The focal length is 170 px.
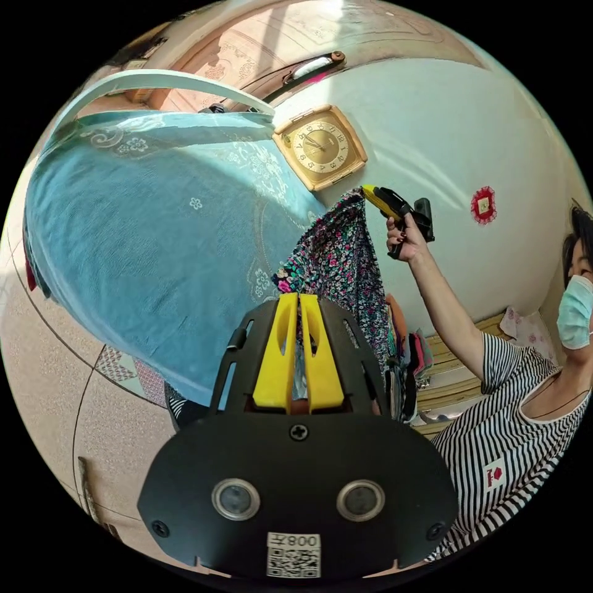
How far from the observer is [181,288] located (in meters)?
0.194

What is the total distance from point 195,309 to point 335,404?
0.681 feet

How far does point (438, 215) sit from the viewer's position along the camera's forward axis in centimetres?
81.2

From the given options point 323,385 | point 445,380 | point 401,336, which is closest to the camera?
point 323,385

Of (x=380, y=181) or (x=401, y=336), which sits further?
(x=401, y=336)

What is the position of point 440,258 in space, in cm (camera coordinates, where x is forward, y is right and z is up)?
(100.1, 104.8, 31.3)

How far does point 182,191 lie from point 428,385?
2.342m

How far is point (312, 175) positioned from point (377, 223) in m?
0.516

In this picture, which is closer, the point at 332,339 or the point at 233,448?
the point at 233,448

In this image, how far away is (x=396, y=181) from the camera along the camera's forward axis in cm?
76.4

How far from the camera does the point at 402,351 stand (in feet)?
4.164

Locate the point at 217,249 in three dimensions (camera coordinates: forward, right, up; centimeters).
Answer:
(25.8, -13.0, 8.4)

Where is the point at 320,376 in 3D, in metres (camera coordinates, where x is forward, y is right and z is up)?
(0.071, 0.010, -0.032)

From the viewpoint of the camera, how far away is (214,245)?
0.841 feet

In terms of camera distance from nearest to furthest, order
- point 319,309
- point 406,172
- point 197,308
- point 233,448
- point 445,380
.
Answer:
point 233,448 < point 319,309 < point 197,308 < point 406,172 < point 445,380

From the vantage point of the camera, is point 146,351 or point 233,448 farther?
point 146,351

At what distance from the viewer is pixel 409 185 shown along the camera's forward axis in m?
0.750

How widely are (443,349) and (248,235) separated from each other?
2.237m

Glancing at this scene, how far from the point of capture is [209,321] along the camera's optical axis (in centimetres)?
21.8

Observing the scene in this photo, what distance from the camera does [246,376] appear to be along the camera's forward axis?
6.9 centimetres

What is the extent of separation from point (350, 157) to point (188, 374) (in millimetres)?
1048

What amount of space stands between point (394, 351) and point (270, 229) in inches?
54.53

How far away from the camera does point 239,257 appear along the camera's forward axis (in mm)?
300
